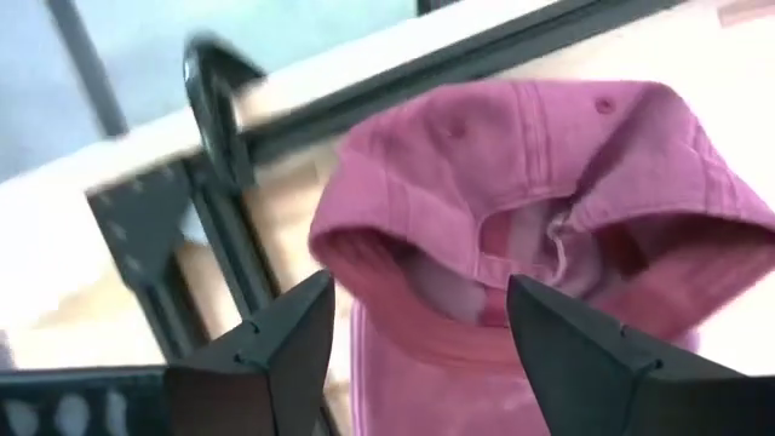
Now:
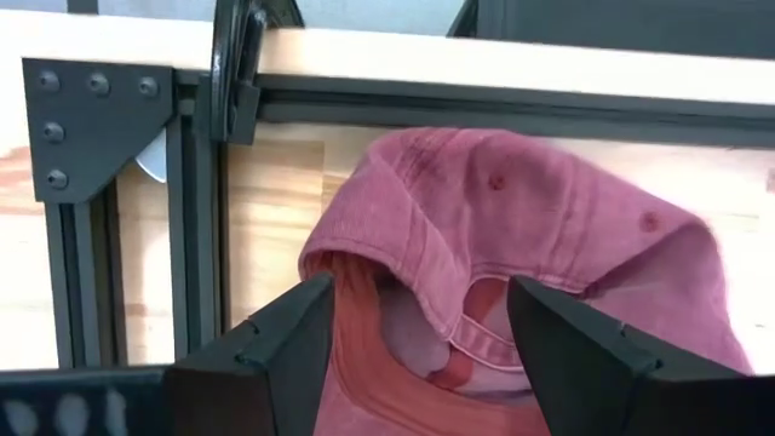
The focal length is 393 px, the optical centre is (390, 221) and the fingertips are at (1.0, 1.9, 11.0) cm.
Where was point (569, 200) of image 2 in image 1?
[520, 117]
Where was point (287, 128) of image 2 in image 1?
[281, 162]
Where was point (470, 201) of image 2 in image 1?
[444, 156]
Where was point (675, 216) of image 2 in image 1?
[627, 90]
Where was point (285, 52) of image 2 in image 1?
[253, 104]
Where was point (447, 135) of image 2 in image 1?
[397, 111]
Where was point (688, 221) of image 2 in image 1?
[643, 89]
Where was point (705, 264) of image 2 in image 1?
[672, 118]
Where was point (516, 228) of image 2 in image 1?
[488, 160]
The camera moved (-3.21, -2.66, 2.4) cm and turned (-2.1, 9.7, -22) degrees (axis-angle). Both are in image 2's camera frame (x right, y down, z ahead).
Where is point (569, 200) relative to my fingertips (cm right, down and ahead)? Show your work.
Same point in image 1: (520, 117)
Lens distortion: small
Without the rotation = (520, 117) rotated by (2.1, -9.7, 22) degrees = (482, 149)
Shift in x = 482 − 569 = -87 px
Pixels from centre = 482 − 390 = 92 px
Depth = (focal length × move right − pixels from centre × move ahead) / shift = (393 × (-3.21) − 92 × 2.4) / (-87) = (-1261.53 − 220.8) / (-87) = -1482.33 / (-87) = 17.0 cm
Right of the camera = (x − centre x) × depth / focal length = (569 − 390) × 17.0 / 393 = 7.7 cm
Down from the camera = (y − centre y) × depth / focal length = (200 − 221) × 17.0 / 393 = -0.9 cm
From the fingertips = (right, down, depth) − fingertips = (7.7, -0.9, 17.0) − (1.0, 1.9, 11.0) = (6.7, -2.8, 6.0) cm
If I closed now, would that point be between the fingertips? no
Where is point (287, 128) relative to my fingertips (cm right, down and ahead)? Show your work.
Same point in image 1: (281, 162)
Lens distortion: small
Without the rotation = (281, 162) rotated by (2.1, -9.7, 22) degrees = (241, 91)
Shift in x = 241 − 287 = -46 px
Pixels from centre = 241 − 390 = -149 px
Depth = (focal length × move right − pixels from centre × move ahead) / shift = (393 × (-3.21) − (-149) × 2.4) / (-46) = (-1261.53 − (-357.6)) / (-46) = -903.93 / (-46) = 19.7 cm
Right of the camera = (x − centre x) × depth / focal length = (287 − 390) × 19.7 / 393 = -5.2 cm
Down from the camera = (y − centre y) × depth / focal length = (128 − 221) × 19.7 / 393 = -4.7 cm
From the fingertips = (right, down, depth) − fingertips = (-5.2, -4.7, 19.7) − (1.0, 1.9, 11.0) = (-6.2, -6.6, 8.7) cm
If I closed now, would that point be between the fingertips? no
